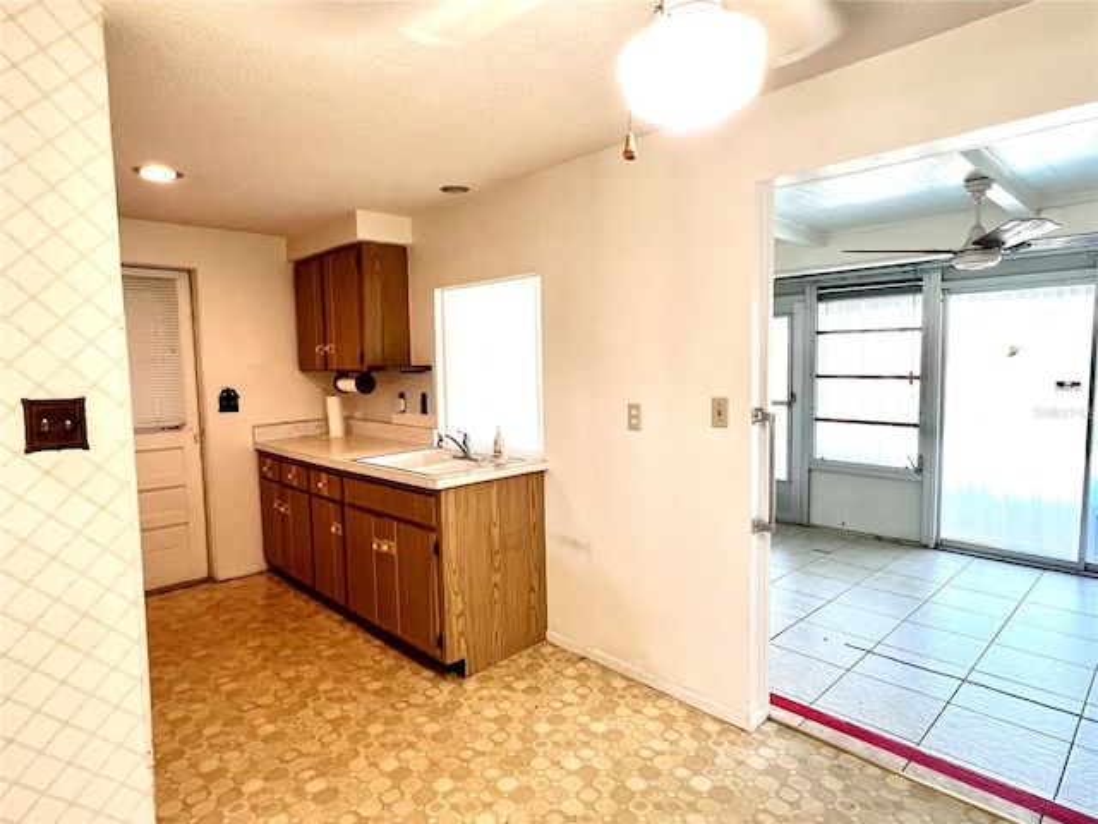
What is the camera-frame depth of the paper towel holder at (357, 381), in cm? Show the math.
Edges: (332, 383), (376, 383)
Real span across the line of sight ≈ 29.9 cm
Apparent span = 376 - 332 = 44 px
Focal length ≈ 610 px
Distance from the camera = focal length × real span / apparent span = 610 × 29.9 / 44 = 414.5 cm
